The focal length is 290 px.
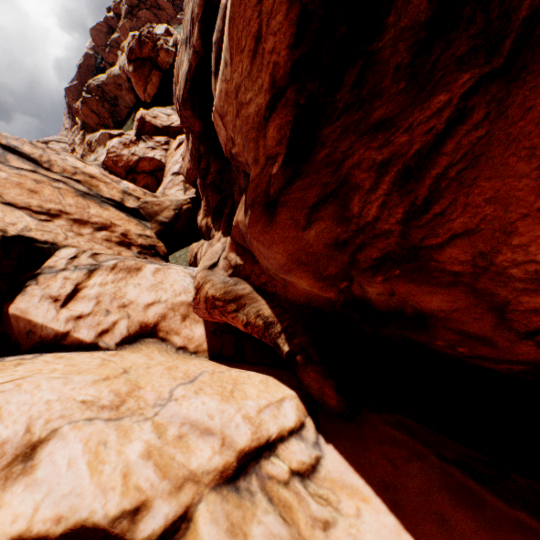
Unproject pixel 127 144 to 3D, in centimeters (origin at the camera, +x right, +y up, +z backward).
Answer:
(-1569, 1378, -3273)

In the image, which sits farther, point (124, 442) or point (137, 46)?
point (137, 46)

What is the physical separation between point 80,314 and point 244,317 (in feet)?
23.0

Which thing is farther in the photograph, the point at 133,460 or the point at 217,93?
the point at 217,93

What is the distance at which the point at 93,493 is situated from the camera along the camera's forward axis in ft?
17.6

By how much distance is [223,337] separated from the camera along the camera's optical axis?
417 inches

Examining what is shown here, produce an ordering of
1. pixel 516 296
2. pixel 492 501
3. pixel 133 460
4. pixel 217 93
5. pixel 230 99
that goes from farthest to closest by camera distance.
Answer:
pixel 217 93 → pixel 230 99 → pixel 133 460 → pixel 492 501 → pixel 516 296

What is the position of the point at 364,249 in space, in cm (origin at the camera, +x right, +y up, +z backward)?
(174, 37, -539)

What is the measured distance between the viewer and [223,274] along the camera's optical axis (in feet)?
31.5

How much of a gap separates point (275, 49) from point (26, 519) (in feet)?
30.2

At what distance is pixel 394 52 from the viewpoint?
4685 millimetres

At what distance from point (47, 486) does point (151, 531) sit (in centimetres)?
224

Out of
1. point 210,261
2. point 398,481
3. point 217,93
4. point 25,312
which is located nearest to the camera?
point 398,481

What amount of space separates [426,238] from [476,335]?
1.85 metres

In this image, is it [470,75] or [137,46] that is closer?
[470,75]

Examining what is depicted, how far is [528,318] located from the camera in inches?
152

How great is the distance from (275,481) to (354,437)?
6.26 feet

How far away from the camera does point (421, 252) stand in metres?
4.56

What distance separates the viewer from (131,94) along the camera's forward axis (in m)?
72.8

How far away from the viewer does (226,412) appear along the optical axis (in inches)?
270

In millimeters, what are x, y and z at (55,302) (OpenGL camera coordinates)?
(-8373, -1293, -11459)

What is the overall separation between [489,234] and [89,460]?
795 cm

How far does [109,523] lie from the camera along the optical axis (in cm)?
506
